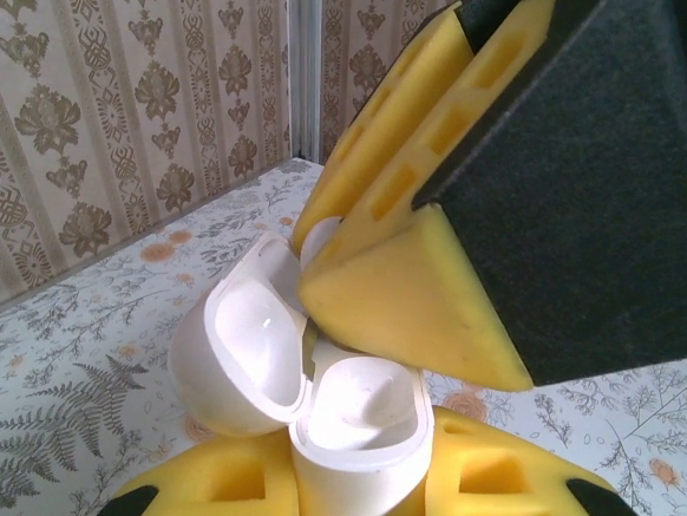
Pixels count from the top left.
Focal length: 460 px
What is the depth value of the white charging case seen at x=360, y=422?
=> 7 cm
Tell me: the spot at x=71, y=400 or the spot at x=26, y=158, which is nearer the camera?
=> The spot at x=71, y=400
Looking at this photo, is the spot at x=106, y=195 or the spot at x=421, y=306 farther from where the picture was taken?
=> The spot at x=106, y=195
need distance the spot at x=324, y=429 to the spot at x=106, y=195
=> 60 cm
please estimate depth for the spot at x=144, y=175
=> 62 cm
